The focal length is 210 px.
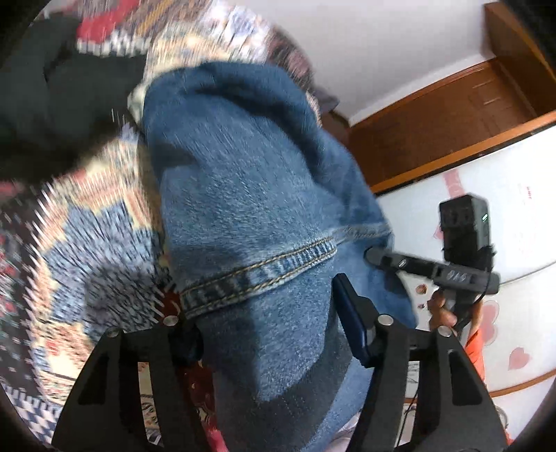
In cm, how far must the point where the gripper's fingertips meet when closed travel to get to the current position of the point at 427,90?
219.1

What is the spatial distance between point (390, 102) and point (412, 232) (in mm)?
1389

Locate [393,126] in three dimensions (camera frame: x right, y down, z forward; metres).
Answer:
(1.064, -0.909, 1.624)

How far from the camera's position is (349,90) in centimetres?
160.1

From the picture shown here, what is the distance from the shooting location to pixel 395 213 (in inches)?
44.97

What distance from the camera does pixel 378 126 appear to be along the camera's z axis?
1.741 m

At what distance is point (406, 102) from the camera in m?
1.486

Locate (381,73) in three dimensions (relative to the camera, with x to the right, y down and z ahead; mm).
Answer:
(890, -1312, 1357)

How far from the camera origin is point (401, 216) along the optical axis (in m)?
1.110

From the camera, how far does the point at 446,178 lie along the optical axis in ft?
2.909

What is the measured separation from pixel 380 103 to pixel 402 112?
0.874 ft

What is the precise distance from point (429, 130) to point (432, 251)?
1.121 metres

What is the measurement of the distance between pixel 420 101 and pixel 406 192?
1.109 m

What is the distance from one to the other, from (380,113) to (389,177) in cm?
65.9

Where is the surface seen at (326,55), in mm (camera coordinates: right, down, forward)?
(355, -1253, 1191)

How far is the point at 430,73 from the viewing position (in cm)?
122.2

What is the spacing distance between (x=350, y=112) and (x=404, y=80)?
0.706 meters

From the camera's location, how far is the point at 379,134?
68.43 inches

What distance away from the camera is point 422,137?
1419 millimetres
